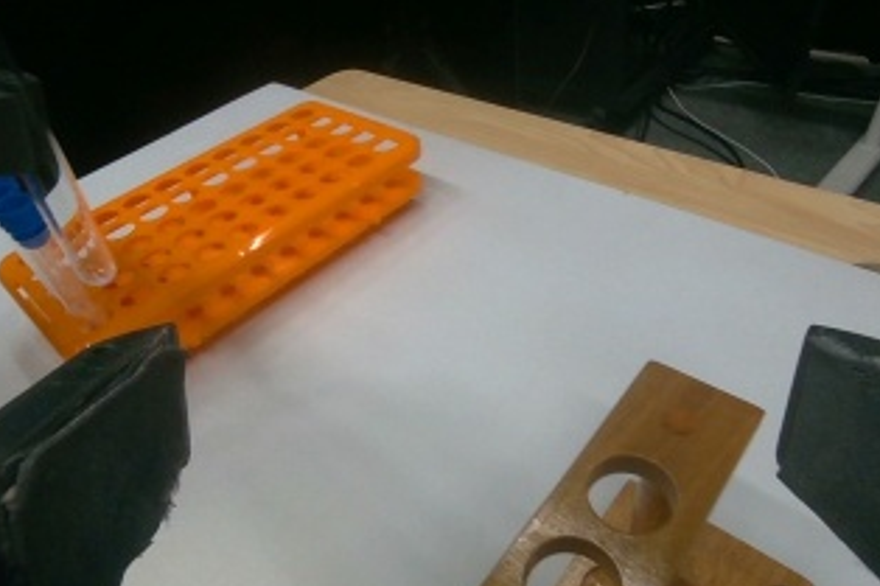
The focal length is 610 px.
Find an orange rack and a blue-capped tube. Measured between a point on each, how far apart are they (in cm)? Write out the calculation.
Orange rack: at (262, 200), depth ~ 37.3 cm
Blue-capped tube: at (18, 211), depth ~ 24.6 cm
Offset across the image ~ 7.2 cm
Depth offset = 37.3 - 24.6 = 12.7 cm
Total distance = sqrt(offset across the image**2 + depth offset**2) = sqrt(7.2**2 + 12.7**2) = 14.6 cm
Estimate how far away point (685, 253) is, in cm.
35.0
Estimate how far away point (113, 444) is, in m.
0.068
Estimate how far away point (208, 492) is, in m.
0.276
